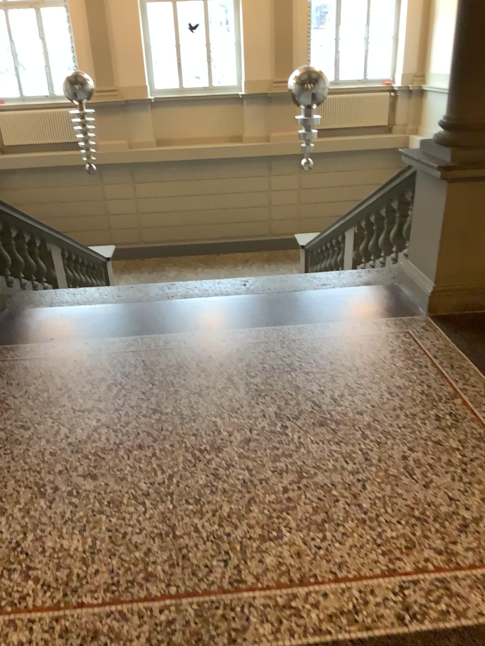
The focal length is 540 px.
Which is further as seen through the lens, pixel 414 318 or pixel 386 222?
pixel 386 222

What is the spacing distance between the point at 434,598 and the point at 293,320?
6.50 feet

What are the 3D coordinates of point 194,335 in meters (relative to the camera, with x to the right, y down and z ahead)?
(-0.28, 0.12, 3.23)

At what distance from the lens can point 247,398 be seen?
8.51 ft

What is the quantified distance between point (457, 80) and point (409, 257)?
56.2 inches

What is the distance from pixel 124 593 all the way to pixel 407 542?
92 cm

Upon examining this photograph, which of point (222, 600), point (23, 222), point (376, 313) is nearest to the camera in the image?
point (222, 600)

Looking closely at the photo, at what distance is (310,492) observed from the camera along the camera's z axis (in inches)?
79.1

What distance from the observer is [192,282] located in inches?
160

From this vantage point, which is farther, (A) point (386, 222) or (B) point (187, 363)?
(A) point (386, 222)

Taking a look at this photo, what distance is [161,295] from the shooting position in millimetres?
3846

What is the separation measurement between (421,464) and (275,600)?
84cm

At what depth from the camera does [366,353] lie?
2.97 metres

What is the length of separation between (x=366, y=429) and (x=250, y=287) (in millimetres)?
1792

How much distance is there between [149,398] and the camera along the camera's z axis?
262 centimetres

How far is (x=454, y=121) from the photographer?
120 inches

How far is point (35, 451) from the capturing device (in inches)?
90.4

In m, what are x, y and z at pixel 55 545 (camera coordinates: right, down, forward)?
(-0.63, 0.78, 1.83)

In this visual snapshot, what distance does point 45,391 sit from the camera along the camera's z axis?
8.95 ft

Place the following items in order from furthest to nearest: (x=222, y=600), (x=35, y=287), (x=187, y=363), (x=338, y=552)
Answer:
1. (x=35, y=287)
2. (x=187, y=363)
3. (x=338, y=552)
4. (x=222, y=600)

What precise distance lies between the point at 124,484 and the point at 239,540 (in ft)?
1.76

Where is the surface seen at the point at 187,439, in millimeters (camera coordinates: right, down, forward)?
(-236, 534, 2324)

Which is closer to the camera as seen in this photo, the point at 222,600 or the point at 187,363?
the point at 222,600
